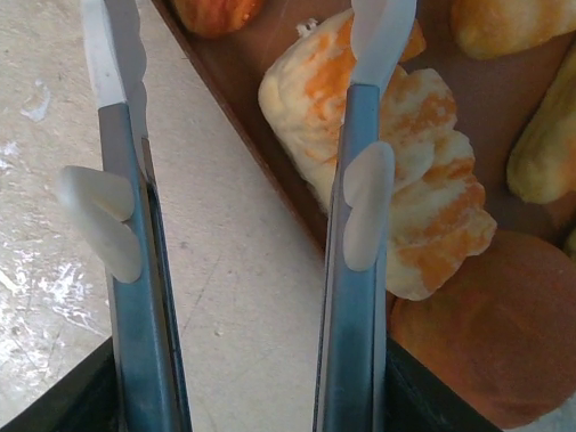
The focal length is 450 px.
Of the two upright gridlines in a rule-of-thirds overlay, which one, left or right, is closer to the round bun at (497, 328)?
Right
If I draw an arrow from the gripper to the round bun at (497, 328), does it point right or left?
Right
